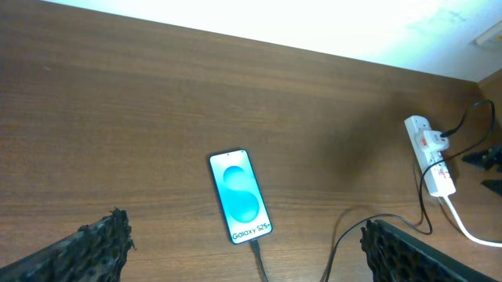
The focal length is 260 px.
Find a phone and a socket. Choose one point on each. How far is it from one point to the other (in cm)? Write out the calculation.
Phone: at (238, 188), depth ≈ 45.4 cm
Socket: at (438, 180), depth ≈ 58.9 cm
Offset across the image ≈ 46.0 cm
Depth offset = 58.9 - 45.4 = 13.5 cm
Straight-line distance = √(offset across the image² + depth offset²) = √(46.0² + 13.5²) = 47.9 cm
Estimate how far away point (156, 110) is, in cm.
47.5
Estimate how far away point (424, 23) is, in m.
0.630
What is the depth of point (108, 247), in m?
0.086
